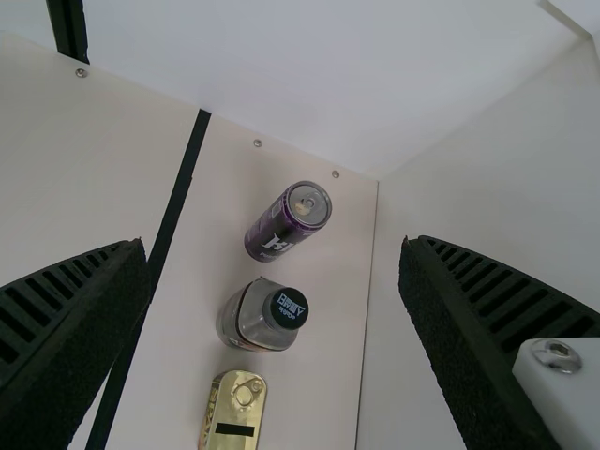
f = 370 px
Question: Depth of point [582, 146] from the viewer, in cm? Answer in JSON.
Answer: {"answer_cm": 33}

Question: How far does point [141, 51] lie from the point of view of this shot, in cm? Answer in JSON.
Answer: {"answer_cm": 47}

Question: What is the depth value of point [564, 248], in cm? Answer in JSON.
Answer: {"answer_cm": 31}

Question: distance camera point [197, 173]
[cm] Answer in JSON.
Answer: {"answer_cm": 52}

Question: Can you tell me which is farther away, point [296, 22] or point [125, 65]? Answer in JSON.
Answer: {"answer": "point [125, 65]"}

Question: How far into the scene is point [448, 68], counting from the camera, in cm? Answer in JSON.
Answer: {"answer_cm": 42}

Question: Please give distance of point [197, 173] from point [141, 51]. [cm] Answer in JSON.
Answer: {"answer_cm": 17}

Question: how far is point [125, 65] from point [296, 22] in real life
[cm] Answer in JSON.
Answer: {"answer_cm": 25}

